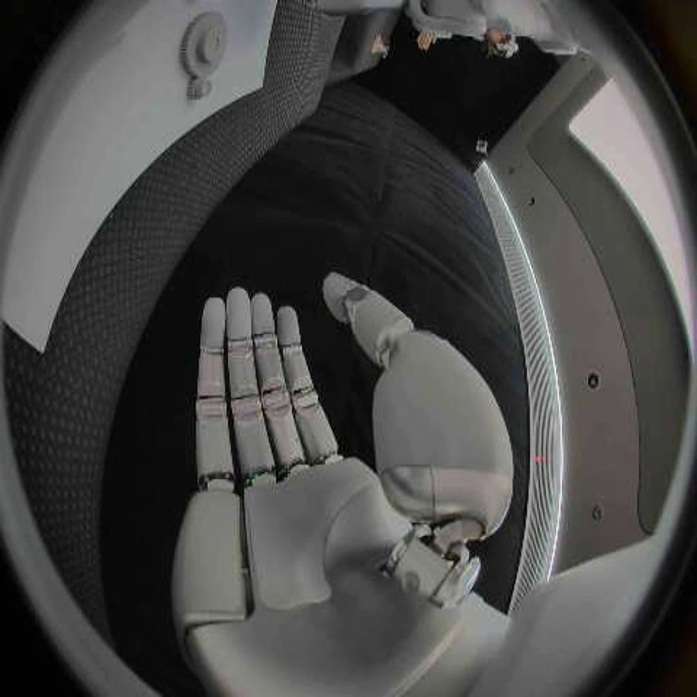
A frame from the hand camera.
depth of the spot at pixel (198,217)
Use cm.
22.3 centimetres
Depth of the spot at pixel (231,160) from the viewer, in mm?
240 millimetres
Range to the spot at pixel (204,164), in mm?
183 millimetres
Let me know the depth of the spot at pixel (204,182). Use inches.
7.9 inches
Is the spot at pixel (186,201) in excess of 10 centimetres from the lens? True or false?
True
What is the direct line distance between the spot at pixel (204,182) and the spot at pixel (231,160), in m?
0.074 metres
